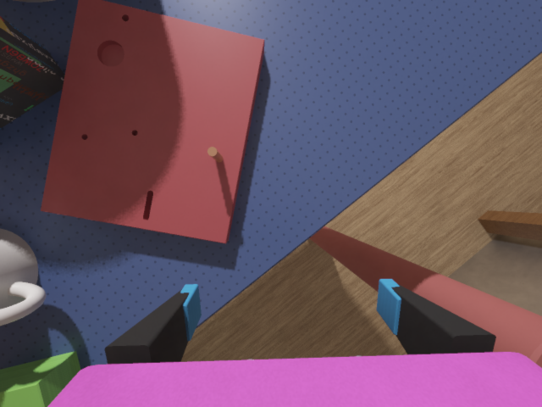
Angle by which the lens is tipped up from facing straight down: 4°
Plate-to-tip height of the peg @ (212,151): 2.5 cm
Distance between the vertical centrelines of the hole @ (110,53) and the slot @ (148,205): 12.3 cm
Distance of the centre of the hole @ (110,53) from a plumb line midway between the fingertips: 21.5 cm
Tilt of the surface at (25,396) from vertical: 90°
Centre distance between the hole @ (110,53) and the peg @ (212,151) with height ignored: 11.6 cm
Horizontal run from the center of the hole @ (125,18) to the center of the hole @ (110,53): 3.0 cm
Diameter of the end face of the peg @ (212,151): 0.7 cm
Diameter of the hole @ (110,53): 2.0 cm
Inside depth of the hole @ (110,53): 0.4 cm
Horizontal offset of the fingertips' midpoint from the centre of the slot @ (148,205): 11.7 cm
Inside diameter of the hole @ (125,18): 0.5 cm
